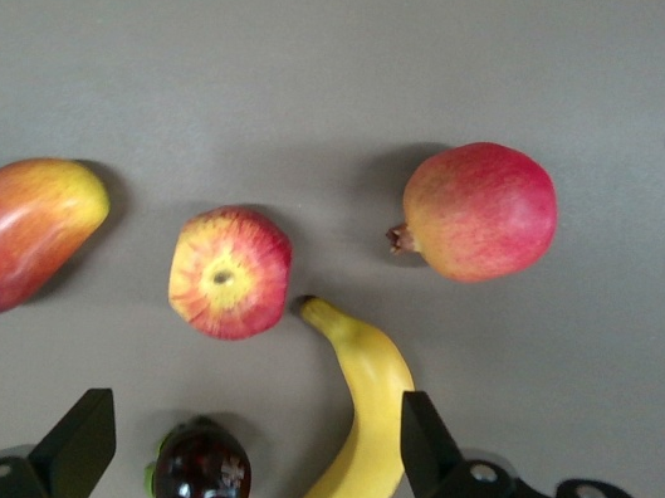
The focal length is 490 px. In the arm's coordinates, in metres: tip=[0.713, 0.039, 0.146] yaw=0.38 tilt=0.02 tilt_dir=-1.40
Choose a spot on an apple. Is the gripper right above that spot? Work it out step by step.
Apple: pixel (229, 272)
Where the gripper would land: (269, 335)
Offset right in the picture ~ -0.020 m
Offset up in the picture ~ 0.035 m
Picture right, in the arm's axes = (cos(yaw), sin(yaw)) = (cos(0.38), sin(0.38)) = (0.929, 0.371)
Picture up, in the arm's axes = (-sin(yaw), cos(yaw)) = (-0.371, 0.929)
Move = offset right * picture right + offset up * picture up = -0.020 * (0.929, 0.371) + 0.035 * (-0.371, 0.929) = (-0.032, 0.025) m
New position = tip + move = (0.713, 0.039) + (-0.032, 0.025) = (0.681, 0.064) m
Distance to move = sqrt((-0.032)**2 + 0.025**2) = 0.041 m
Lined up (within 0.02 m)? 0.041 >= 0.02, so no
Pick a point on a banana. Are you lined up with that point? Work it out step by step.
Banana: pixel (357, 484)
Where the gripper would land: (269, 335)
Offset right in the picture ~ 0.049 m
Offset up in the picture ~ -0.101 m
Picture right, in the arm's axes = (cos(yaw), sin(yaw)) = (cos(0.38), sin(0.38)) = (0.929, 0.371)
Picture up, in the arm's axes = (-sin(yaw), cos(yaw)) = (-0.371, 0.929)
Move = offset right * picture right + offset up * picture up = 0.049 * (0.929, 0.371) + (-0.101) * (-0.371, 0.929) = (0.083, -0.076) m
New position = tip + move = (0.713, 0.039) + (0.083, -0.076) = (0.796, -0.037) m
Distance to move = sqrt(0.083**2 + (-0.076)**2) = 0.113 m
Lined up (within 0.02 m)? 0.113 >= 0.02, so no
